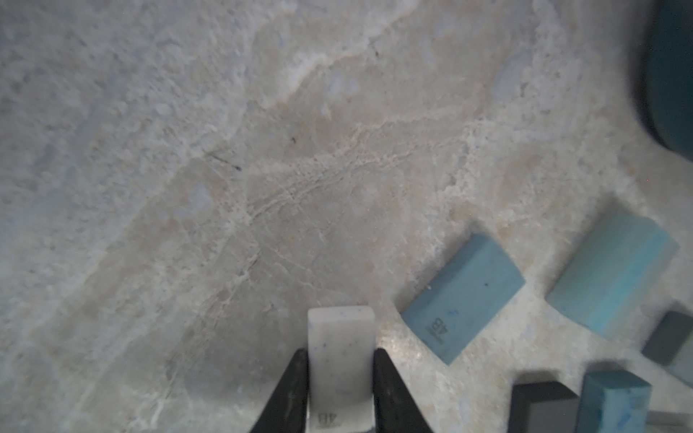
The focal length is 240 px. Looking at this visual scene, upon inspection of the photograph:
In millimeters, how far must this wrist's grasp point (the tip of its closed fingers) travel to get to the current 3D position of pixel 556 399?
94

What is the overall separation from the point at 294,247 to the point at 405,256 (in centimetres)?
4.3

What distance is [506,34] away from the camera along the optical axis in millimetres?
88

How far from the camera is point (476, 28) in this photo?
8.6 cm

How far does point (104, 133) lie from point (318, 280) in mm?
83

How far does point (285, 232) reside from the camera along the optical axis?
0.290ft

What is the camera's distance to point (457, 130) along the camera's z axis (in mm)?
91

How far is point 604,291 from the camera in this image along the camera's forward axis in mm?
93

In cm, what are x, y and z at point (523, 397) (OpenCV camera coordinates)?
(7.9, 7.2, 10.5)

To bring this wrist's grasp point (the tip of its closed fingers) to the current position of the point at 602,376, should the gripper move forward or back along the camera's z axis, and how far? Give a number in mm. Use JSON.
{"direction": "forward", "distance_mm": 18}

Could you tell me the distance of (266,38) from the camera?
3.10 inches

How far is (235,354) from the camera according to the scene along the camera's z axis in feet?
0.305

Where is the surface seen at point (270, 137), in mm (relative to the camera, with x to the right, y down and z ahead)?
(-24, -26, 83)

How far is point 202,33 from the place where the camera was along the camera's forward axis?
7.6 cm

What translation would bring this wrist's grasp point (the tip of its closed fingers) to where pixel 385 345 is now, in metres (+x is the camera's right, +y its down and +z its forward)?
(0.018, -0.002, 0.004)

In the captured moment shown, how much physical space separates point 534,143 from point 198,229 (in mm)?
130

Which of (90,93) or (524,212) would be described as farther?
(524,212)

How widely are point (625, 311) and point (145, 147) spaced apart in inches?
7.25

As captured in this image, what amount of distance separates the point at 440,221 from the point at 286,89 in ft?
0.236

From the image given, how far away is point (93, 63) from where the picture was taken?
74 millimetres

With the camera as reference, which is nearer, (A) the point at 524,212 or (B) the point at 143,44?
(B) the point at 143,44

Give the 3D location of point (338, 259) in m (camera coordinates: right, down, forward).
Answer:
(-0.001, 0.014, 0.092)

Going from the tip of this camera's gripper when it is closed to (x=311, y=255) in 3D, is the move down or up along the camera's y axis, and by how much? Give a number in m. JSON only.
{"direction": "up", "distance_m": 0.038}

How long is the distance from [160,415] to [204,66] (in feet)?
0.394
